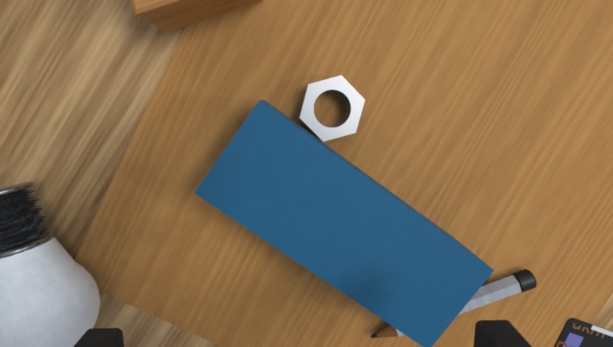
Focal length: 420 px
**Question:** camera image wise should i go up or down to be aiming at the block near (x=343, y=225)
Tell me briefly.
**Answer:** Up, in the image.

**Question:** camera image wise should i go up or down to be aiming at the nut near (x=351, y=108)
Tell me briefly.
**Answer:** Up, in the image.

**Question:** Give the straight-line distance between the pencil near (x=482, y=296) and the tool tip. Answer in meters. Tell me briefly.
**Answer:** It measures 0.13 m.

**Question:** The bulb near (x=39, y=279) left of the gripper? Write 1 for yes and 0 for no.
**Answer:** 1

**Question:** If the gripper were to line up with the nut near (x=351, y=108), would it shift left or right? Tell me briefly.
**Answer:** For the nut near (x=351, y=108), it's right.

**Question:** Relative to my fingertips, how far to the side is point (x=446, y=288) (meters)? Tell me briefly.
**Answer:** 0.06 m to the right to line up with point (x=446, y=288).

